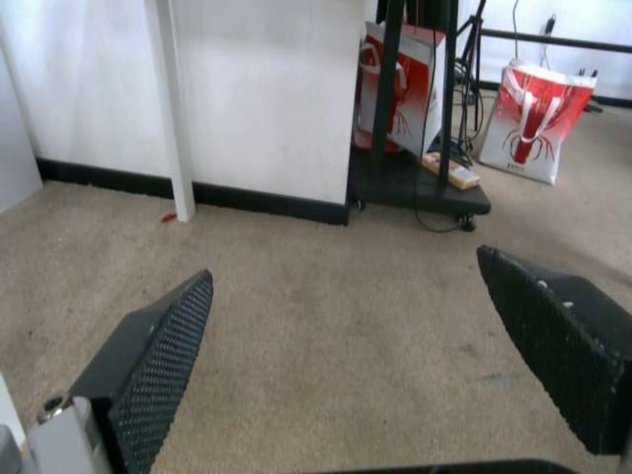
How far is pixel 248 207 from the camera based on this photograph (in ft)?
2.928

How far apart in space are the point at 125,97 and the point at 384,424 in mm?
834

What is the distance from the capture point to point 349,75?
2.440 feet

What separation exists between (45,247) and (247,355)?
1.759 ft

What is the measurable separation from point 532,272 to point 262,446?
0.438 m

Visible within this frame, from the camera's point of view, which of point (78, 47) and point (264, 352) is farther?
point (78, 47)

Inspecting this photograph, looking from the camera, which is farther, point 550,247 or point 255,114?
point 550,247

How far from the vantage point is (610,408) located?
0.070 metres

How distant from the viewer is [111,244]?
2.436 feet

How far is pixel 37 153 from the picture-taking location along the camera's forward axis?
0.891 m

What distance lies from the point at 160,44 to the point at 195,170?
0.265m

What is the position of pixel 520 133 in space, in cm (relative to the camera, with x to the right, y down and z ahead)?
(77.2, -31.6, 121.1)

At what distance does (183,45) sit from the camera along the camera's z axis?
747 mm

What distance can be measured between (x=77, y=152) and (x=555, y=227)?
1.433 m

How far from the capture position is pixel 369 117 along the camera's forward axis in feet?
3.340

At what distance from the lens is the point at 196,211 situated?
0.873 meters

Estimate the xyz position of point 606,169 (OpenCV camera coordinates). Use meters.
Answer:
(1.312, -0.255, 1.445)

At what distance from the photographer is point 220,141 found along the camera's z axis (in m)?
0.831

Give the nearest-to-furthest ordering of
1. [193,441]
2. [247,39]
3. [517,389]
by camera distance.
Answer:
[193,441]
[517,389]
[247,39]

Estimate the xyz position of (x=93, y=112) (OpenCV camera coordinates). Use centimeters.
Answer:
(-59.2, -26.1, 83.3)

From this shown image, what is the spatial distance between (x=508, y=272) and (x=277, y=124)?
75.3 centimetres

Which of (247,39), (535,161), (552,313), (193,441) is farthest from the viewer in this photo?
(535,161)
